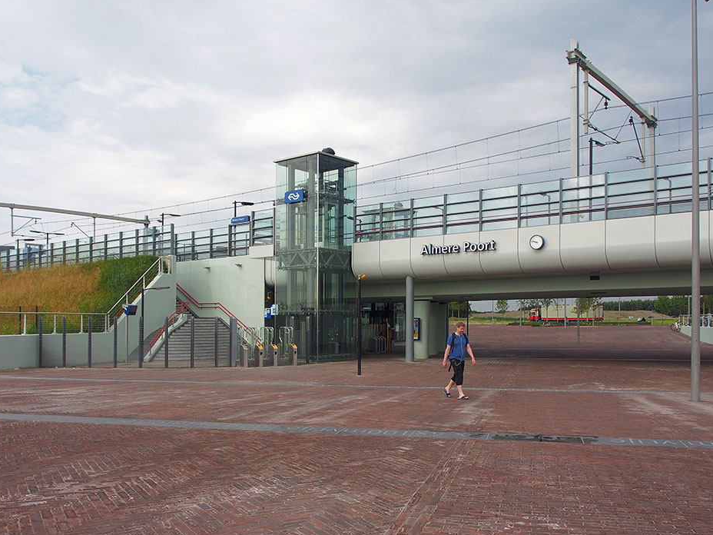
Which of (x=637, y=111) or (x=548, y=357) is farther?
(x=548, y=357)

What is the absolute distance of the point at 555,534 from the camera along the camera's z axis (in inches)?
196

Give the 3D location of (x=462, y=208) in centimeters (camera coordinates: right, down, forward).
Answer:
(451, -251, 2623)

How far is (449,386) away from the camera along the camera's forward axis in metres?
14.5

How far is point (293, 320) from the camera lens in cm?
2882

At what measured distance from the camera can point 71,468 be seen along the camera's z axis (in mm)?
7197

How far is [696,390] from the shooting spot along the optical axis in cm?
1289

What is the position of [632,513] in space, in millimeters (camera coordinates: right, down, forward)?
(2421, 2157, 5441)

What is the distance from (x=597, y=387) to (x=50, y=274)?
15475 millimetres

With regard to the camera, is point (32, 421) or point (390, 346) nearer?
point (32, 421)

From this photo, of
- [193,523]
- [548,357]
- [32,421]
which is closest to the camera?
[193,523]

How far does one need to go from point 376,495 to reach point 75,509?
2873mm

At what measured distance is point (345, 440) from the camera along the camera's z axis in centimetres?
917

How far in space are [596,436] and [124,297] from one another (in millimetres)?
26113

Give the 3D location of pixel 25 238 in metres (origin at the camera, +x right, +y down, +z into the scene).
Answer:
(-1.95, -0.17, 3.61)

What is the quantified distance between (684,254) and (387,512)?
1018cm

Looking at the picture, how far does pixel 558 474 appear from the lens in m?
6.95

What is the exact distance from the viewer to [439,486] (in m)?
6.60

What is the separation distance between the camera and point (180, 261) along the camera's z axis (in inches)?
1451

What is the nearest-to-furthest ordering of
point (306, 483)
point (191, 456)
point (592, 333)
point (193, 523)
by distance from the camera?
point (193, 523) → point (306, 483) → point (191, 456) → point (592, 333)

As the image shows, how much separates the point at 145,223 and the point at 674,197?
34839 millimetres

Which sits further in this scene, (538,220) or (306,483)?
(538,220)

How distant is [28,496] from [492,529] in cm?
443
